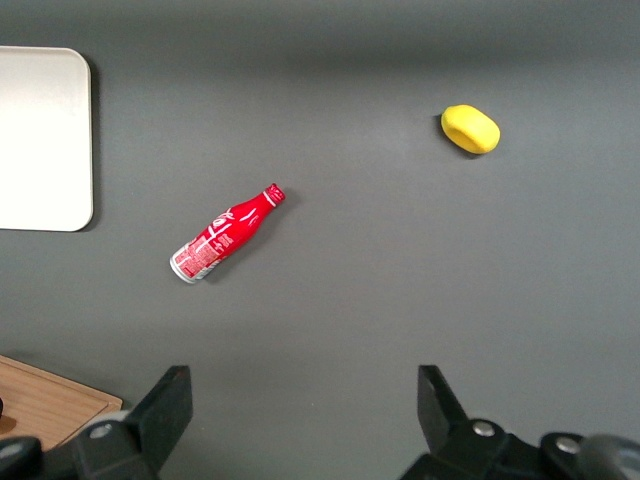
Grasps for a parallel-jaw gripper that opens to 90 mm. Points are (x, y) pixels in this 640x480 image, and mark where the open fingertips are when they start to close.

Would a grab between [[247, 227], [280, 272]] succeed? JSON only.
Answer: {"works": false, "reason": "finger_hits_object"}

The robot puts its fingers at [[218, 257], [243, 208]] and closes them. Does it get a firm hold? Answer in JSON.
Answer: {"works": false, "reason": "too_narrow"}

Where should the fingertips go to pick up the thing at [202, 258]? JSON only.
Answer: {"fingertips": [[214, 213], [245, 252]]}

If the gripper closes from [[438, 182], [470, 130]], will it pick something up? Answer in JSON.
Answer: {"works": false, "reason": "finger_hits_object"}

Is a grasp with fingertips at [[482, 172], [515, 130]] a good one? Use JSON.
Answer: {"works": false, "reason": "misses"}

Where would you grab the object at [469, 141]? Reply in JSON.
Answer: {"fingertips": [[454, 151], [483, 110]]}

